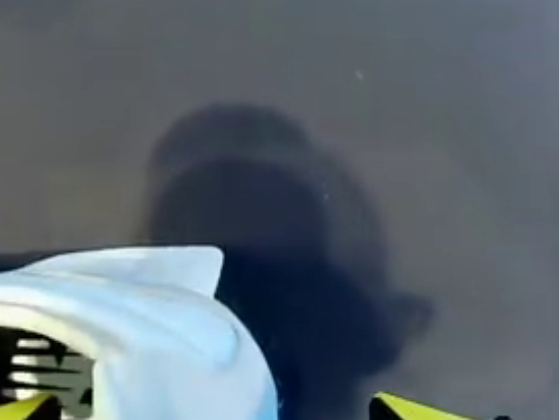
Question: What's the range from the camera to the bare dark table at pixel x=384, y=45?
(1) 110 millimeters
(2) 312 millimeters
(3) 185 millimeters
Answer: (3)

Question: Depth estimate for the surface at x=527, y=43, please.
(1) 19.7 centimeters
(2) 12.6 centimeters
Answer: (1)

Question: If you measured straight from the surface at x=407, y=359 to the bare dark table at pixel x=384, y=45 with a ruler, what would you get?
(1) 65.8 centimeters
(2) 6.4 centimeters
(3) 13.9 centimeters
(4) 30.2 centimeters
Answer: (3)

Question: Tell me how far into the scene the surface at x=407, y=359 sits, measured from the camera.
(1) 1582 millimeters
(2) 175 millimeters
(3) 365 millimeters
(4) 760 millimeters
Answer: (2)

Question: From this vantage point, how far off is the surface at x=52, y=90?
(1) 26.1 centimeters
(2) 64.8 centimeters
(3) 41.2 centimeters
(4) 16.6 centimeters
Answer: (4)

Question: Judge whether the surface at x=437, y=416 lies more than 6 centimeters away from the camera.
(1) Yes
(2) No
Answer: (1)

